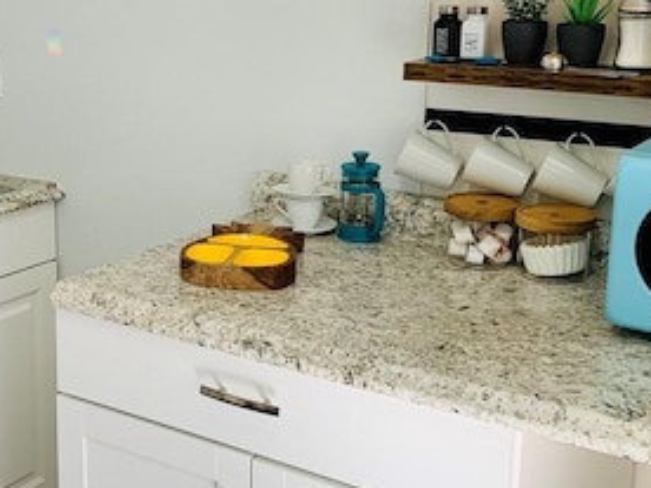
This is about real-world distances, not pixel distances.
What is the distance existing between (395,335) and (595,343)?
0.28 metres

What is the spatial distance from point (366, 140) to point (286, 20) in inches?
11.2

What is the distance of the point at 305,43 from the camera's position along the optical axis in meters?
2.21

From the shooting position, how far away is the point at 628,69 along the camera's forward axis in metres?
1.88

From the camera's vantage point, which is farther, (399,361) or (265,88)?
(265,88)

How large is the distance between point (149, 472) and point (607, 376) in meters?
0.72

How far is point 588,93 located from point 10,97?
1366 millimetres

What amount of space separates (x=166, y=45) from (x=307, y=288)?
783mm

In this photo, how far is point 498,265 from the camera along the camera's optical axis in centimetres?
199

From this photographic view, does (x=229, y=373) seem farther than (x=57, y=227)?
No

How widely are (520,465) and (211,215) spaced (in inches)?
42.5

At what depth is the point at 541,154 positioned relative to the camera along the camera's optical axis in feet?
6.78

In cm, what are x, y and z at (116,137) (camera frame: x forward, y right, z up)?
(246, -46, 24)

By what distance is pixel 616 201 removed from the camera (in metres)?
1.62

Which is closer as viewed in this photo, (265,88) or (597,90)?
(597,90)

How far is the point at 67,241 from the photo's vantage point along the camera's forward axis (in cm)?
260

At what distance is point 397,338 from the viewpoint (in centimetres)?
162

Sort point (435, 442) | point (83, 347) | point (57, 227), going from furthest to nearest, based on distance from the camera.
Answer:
1. point (57, 227)
2. point (83, 347)
3. point (435, 442)

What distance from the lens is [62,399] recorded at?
1.87m

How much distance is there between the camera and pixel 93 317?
178cm

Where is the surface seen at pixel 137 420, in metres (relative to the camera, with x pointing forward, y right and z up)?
(1.79, -0.30, -0.28)

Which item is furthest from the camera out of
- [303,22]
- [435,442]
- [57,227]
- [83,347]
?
[57,227]

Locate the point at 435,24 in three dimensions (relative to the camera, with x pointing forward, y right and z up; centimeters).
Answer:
(204, 19, 39)
